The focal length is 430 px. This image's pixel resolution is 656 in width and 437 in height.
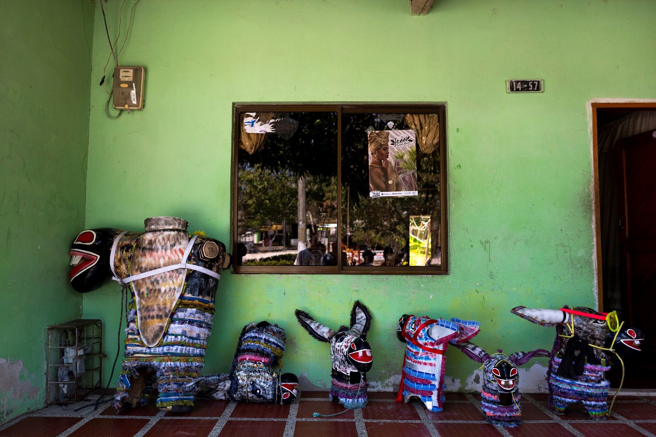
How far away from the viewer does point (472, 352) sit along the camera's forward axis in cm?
306

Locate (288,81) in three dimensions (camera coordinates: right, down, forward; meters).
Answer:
(-0.34, -1.16, 3.62)

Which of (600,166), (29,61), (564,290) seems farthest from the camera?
(600,166)

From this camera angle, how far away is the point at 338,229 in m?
3.65

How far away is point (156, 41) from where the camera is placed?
3.64 metres

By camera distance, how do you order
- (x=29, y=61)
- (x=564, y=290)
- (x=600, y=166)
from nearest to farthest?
(x=29, y=61)
(x=564, y=290)
(x=600, y=166)

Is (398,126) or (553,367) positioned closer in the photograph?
(553,367)

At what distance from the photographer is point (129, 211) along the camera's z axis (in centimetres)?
354

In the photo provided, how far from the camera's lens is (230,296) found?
138 inches

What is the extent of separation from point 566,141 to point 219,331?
3267mm

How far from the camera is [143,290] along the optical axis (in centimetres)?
300

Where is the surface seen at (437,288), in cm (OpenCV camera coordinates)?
(90, 57, 348)

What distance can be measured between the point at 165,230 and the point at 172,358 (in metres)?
0.89

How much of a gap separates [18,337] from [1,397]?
1.18ft

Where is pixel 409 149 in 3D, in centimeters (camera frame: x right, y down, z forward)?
(72, -62, 381)

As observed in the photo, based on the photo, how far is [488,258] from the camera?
11.5 feet

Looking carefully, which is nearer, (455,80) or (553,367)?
(553,367)

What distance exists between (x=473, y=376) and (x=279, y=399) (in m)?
1.56

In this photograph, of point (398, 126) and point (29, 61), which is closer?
point (29, 61)

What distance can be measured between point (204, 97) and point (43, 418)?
2611mm

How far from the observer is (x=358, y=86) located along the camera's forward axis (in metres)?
3.61

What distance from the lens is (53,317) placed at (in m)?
3.12

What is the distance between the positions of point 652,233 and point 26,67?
5.64m
